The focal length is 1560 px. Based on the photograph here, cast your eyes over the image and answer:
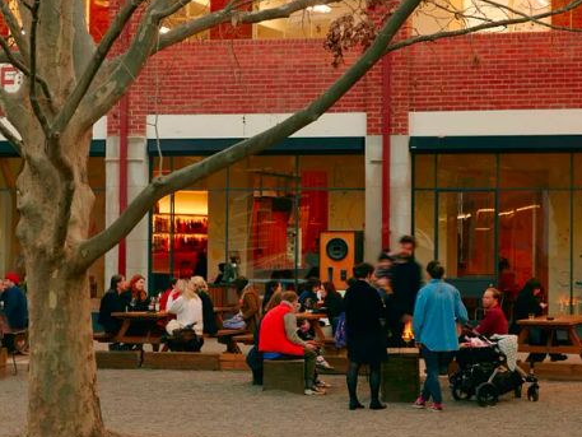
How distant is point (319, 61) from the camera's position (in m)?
27.5

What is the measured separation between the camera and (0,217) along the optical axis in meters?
30.9

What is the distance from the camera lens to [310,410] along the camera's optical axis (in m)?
17.6

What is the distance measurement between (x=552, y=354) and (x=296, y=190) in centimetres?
748

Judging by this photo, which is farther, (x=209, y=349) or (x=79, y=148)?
(x=209, y=349)

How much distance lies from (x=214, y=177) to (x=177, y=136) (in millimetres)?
1510

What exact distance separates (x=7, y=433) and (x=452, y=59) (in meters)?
13.5

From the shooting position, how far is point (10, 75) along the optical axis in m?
28.5

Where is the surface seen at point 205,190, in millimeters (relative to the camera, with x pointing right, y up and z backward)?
(-1597, 525, -29221)

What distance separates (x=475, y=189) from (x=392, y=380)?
32.3 feet

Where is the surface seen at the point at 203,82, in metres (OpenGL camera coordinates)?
(-1.58, 2.46, -28.14)

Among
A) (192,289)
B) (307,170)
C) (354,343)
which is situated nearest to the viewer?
(354,343)

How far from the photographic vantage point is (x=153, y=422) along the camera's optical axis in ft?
54.2

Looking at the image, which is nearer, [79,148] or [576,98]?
[79,148]

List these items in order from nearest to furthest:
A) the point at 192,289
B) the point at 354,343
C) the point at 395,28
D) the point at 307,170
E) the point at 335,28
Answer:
the point at 395,28
the point at 335,28
the point at 354,343
the point at 192,289
the point at 307,170

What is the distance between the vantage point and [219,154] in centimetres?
1291

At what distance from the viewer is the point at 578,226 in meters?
27.4

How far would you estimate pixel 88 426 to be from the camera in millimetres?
14056

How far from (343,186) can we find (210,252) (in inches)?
114

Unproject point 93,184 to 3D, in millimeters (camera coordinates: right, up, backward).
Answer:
(-3728, 650, -29556)

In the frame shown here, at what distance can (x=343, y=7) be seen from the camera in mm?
27729

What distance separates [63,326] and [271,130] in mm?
2809

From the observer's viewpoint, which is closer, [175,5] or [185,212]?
[175,5]
